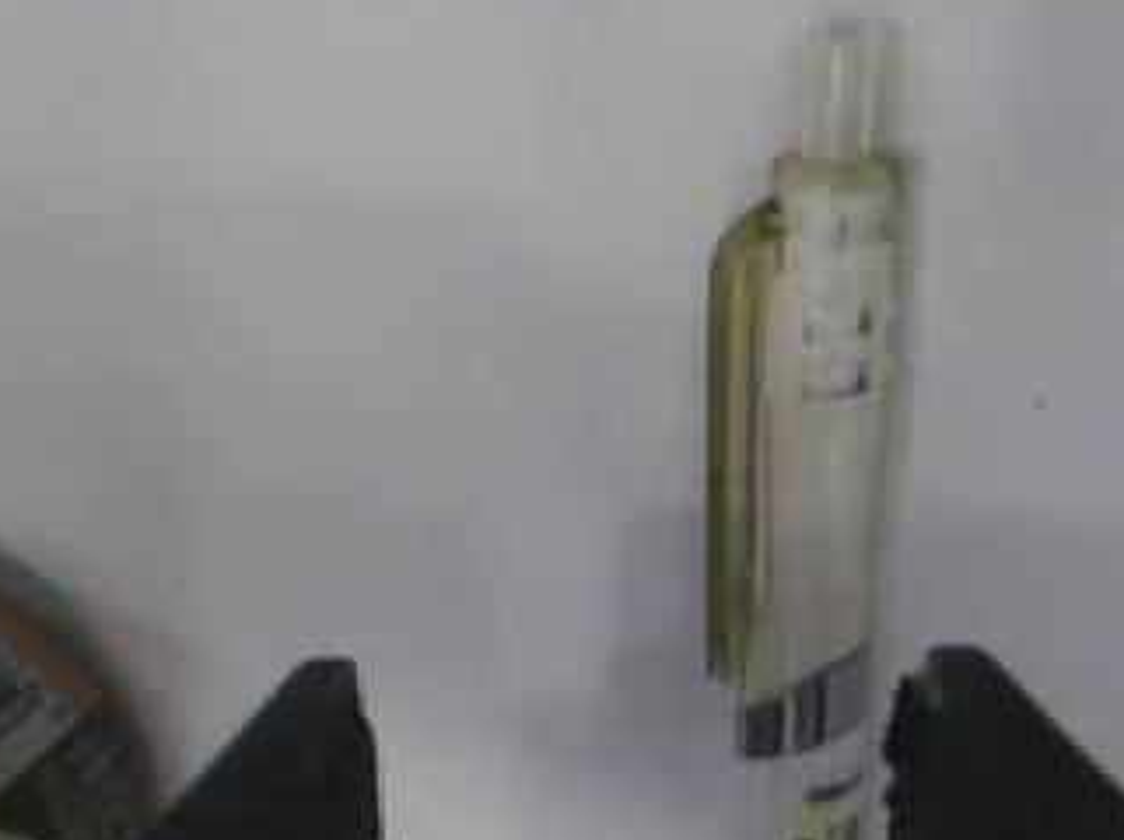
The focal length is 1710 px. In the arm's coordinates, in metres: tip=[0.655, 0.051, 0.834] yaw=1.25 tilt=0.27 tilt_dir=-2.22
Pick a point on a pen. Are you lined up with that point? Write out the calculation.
Pen: pixel (807, 586)
Where the gripper would land: (703, 528)
Error right in the picture ~ 0.009 m
Error up in the picture ~ -0.003 m
Picture right, in the arm's axes = (cos(yaw), sin(yaw)) = (cos(1.25), sin(1.25)) = (0.315, 0.949)
Picture up, in the arm's axes = (-sin(yaw), cos(yaw)) = (-0.949, 0.315)
Move = error right * picture right + error up * picture up = 0.009 * (0.315, 0.949) + (-0.003) * (-0.949, 0.315) = (0.006, 0.008) m
Target = tip + move = (0.655, 0.051) + (0.006, 0.008) = (0.661, 0.059) m
Distance to move = sqrt(0.006**2 + 0.008**2) = 0.010 m
Lined up (within 0.02 m)? 0.010 < 0.02, so yes
